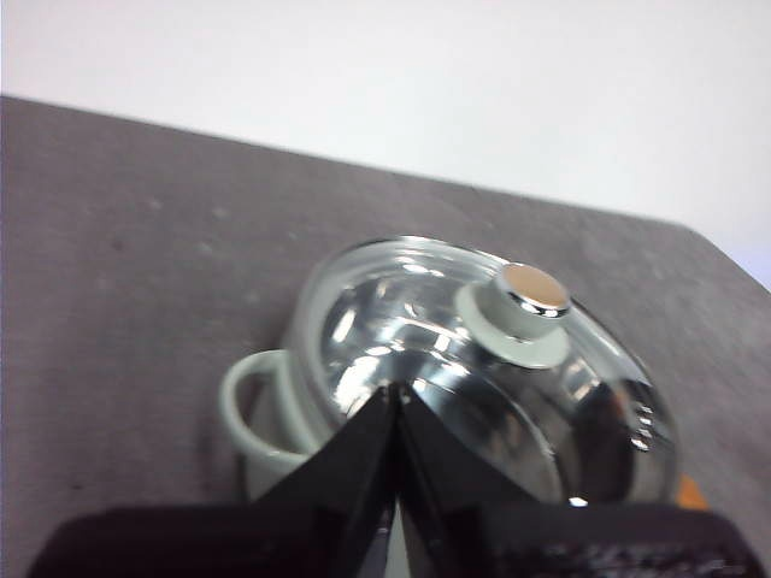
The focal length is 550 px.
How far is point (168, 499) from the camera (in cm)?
33.9
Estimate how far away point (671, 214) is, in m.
1.106
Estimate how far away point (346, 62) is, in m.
0.721
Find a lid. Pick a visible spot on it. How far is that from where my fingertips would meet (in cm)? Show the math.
Where the fingertips would meet: pixel (394, 400), depth ~ 13.3 cm
Lid: pixel (499, 348), depth ~ 28.8 cm
Ahead = object depth - fingertip depth = 28.8 - 13.3 = 15.5 cm
Right of the fingertips ~ 5.5 cm
Down from the fingertips ~ 0.4 cm
Distance = sqrt(ahead**2 + right**2 + down**2) = sqrt(15.5**2 + 5.5**2 + 0.4**2) = 16.5 cm
